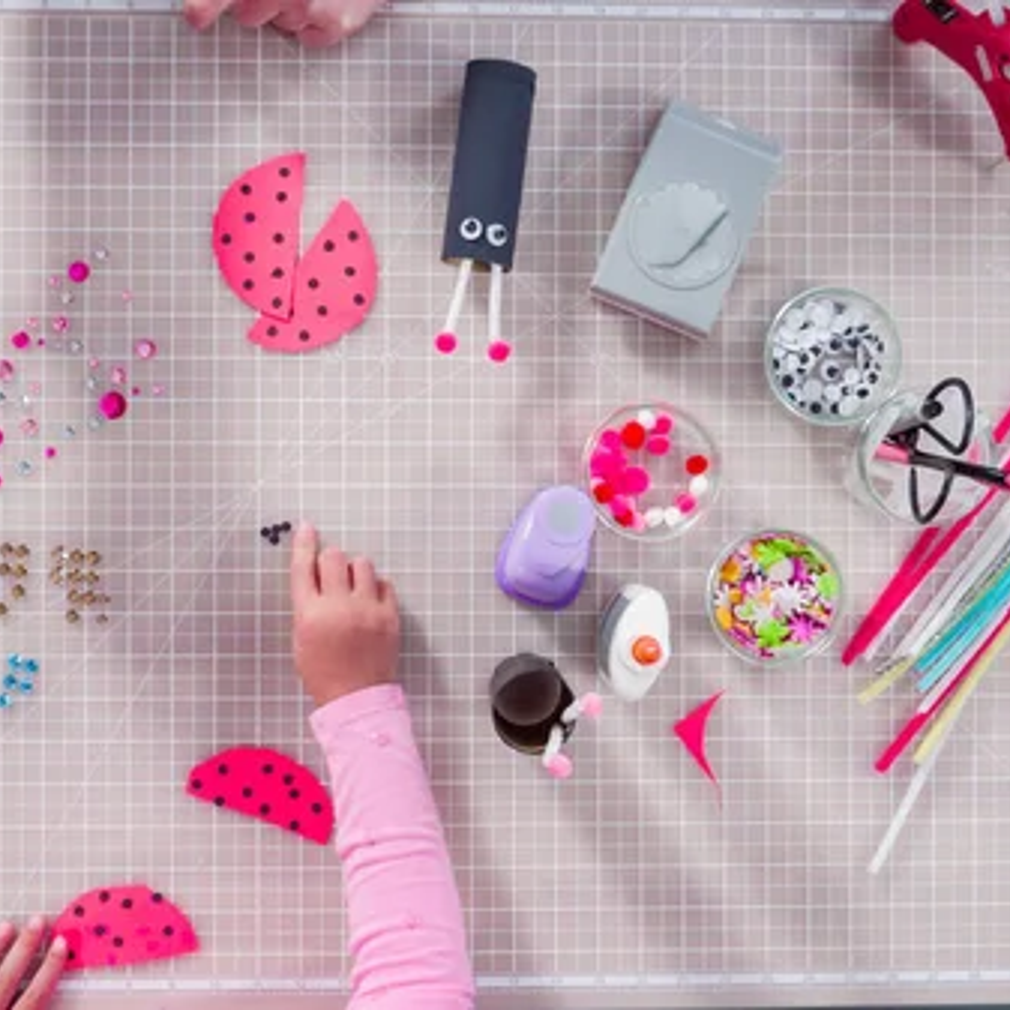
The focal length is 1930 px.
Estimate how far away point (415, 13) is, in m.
1.195
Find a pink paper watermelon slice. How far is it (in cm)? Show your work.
Pixel: (262, 235)
Edge pixels: (256, 310), (271, 160)
Size in the image = sqrt((271 - 256)^2 + (310 - 160)^2) = 151 px
Real size ≈ 9.3 cm
Distance from the camera = focal length * real size / size in the image = 1930 * 9.3 / 151 = 118.9 cm
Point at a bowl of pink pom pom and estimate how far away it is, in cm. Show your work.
Pixel: (651, 472)
Edge pixels: (606, 418), (693, 525)
Size in the image = sqrt((693 - 606)^2 + (525 - 418)^2) = 138 px
Real size ≈ 8.6 cm
Distance from the camera = focal length * real size / size in the image = 1930 * 8.6 / 138 = 120.3 cm
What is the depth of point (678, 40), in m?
1.204
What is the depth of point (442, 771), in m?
1.204
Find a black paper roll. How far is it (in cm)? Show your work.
Pixel: (490, 163)
Edge pixels: (478, 262), (502, 61)
Size in the image = sqrt((502 - 478)^2 + (262 - 61)^2) = 202 px
Real size ≈ 12.2 cm
Distance from the camera = focal length * real size / size in the image = 1930 * 12.2 / 202 = 116.6 cm
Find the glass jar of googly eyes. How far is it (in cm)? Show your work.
Pixel: (831, 358)
Edge pixels: (822, 289), (840, 427)
Size in the image = sqrt((840 - 822)^2 + (427 - 289)^2) = 139 px
Real size ≈ 8.6 cm
Distance from the camera = focal length * real size / size in the image = 1930 * 8.6 / 139 = 119.4 cm
